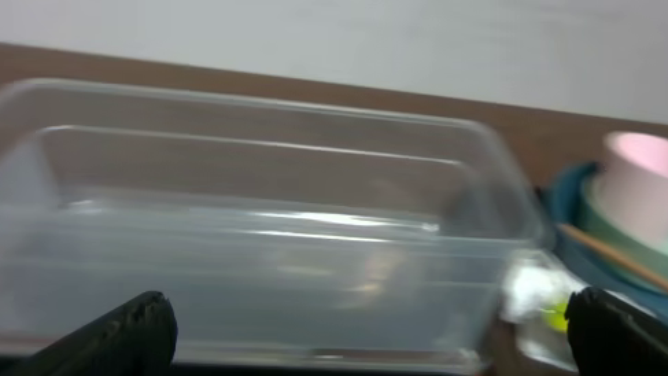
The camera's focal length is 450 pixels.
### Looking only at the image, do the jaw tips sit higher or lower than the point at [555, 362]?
Higher

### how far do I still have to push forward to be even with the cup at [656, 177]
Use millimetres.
214 millimeters

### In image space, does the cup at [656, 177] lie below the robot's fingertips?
No

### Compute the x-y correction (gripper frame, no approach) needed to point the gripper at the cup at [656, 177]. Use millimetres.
Right: 212 millimeters / down: 84 millimeters

